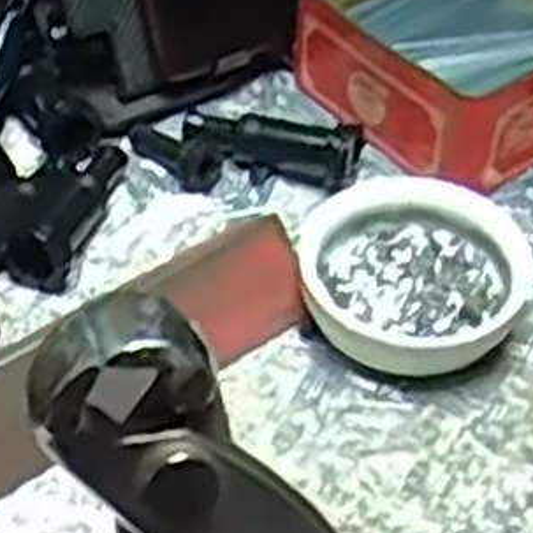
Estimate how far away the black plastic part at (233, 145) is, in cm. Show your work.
Edge pixels: (130, 143), (365, 143)
Actual span ≈ 8.5 cm
Span in pixels = 365 - 130 = 235 px
Focal length ≈ 1320 px
Distance = focal length · actual span / span in pixels = 1320 · 8.5 / 235 = 47.7 cm
